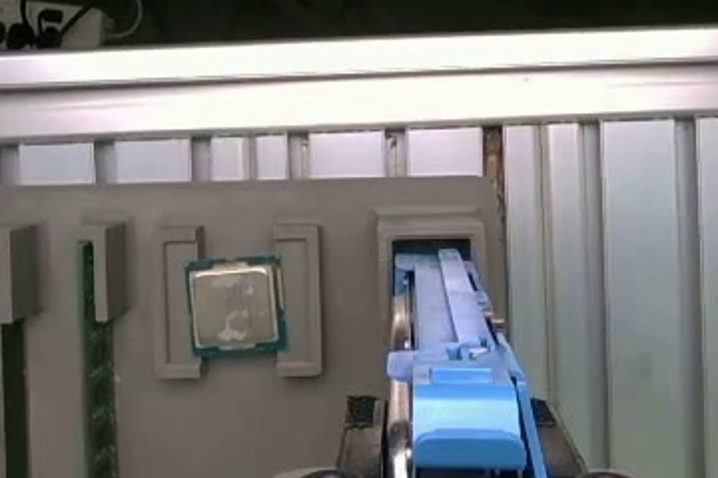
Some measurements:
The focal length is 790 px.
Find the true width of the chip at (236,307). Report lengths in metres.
0.04 metres

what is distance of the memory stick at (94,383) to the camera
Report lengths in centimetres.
30 centimetres

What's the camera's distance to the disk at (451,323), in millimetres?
183 millimetres

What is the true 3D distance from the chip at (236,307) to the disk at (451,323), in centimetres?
15 centimetres

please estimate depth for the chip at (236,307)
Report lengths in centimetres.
30 centimetres

